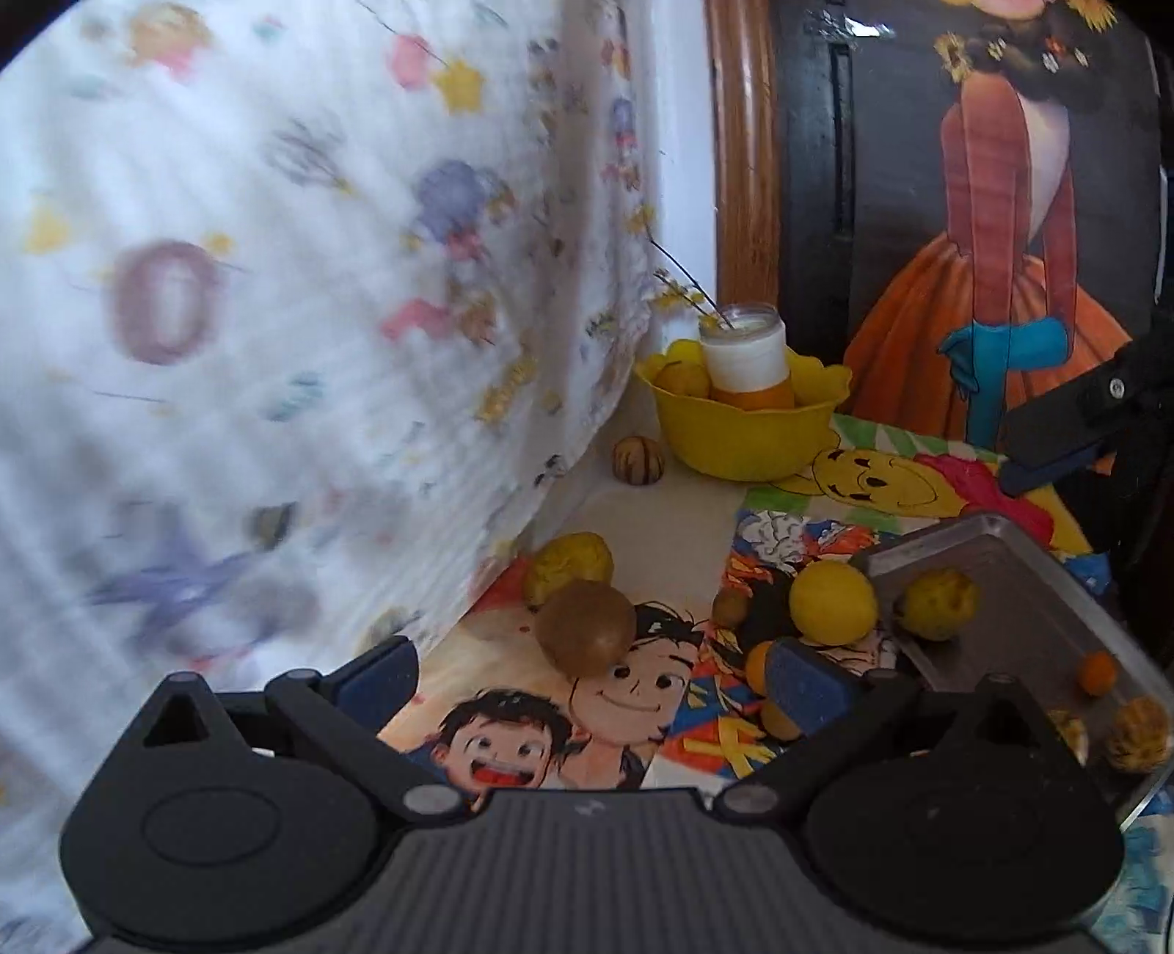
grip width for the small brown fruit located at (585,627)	6 cm
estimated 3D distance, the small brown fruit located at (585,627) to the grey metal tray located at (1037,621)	36 cm
